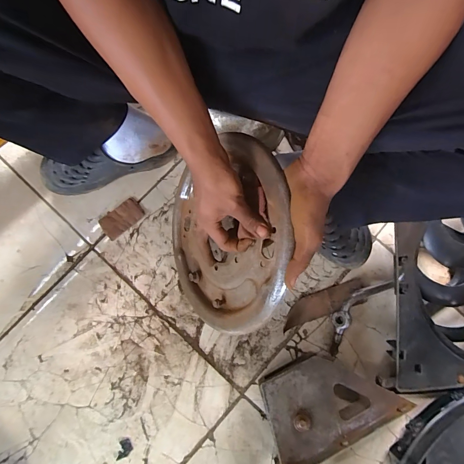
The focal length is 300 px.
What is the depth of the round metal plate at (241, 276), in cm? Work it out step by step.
Opposite edges: (224, 131), (244, 334)
Actual size ≈ 31.5 cm
Apparent size = √((244 - 224)² + (334 - 131)²) = 204 px
Depth = focal length × actual size / apparent size = 300 × 31.5 / 204 = 46.3 cm
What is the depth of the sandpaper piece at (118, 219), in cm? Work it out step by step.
Opposite edges: (103, 232), (140, 204)
Actual size ≈ 9.3 cm
Apparent size = √((140 - 103)² + (232 - 204)²) = 46 px
Depth = focal length × actual size / apparent size = 300 × 9.3 / 46 = 60.7 cm
